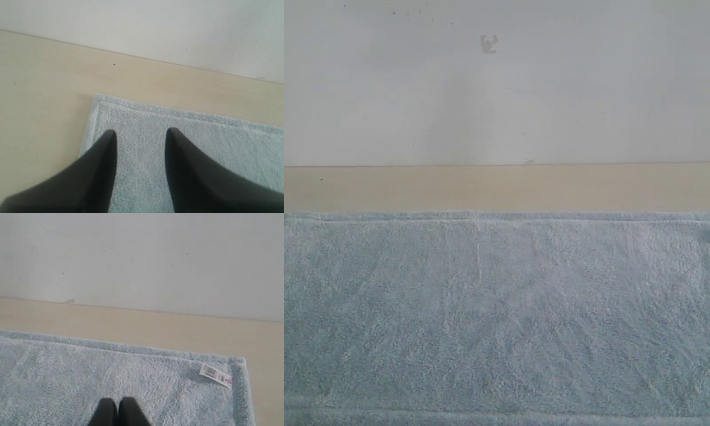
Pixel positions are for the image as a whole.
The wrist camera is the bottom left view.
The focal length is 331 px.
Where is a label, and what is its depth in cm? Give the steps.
Pixel: (217, 375)
Edge pixels: (200, 367), (230, 382)
Size in pixels = √((230 − 200)² + (382 − 367)²) = 34 px
Real size ≈ 4.6 cm
Distance = focal length × real size ÷ size in pixels = 331 × 4.6 ÷ 34 = 44.8 cm
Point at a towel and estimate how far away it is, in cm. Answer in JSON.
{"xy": [7, 408], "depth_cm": 41.5}
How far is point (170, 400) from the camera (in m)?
0.430
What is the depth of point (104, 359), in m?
0.516
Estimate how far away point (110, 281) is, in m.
0.687
